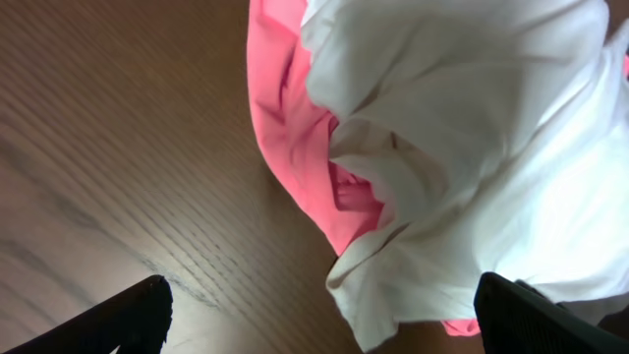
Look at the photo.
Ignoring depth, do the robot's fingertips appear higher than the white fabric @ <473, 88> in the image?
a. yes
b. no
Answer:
b
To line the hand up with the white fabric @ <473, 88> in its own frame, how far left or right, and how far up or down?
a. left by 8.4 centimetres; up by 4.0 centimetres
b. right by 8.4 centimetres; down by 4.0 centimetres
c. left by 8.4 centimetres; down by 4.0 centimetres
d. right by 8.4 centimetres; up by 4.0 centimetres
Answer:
d
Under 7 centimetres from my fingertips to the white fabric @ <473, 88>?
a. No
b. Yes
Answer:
a
